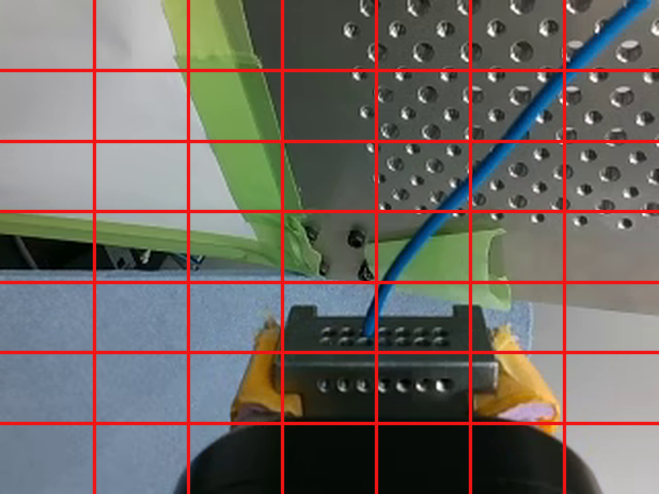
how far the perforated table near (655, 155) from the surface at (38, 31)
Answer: about 30.3 centimeters
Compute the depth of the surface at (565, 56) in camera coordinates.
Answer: about 24.5 centimeters
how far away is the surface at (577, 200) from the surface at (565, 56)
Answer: about 7.7 centimeters
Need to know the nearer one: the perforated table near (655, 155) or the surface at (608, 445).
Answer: the perforated table near (655, 155)
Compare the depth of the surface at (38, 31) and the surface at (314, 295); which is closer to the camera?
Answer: the surface at (38, 31)
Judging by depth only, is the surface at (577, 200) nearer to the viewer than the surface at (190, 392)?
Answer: yes
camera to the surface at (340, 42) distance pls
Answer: about 27.4 centimeters
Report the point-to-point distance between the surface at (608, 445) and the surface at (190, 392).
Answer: about 53.3 centimeters
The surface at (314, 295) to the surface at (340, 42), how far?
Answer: about 18.8 centimeters
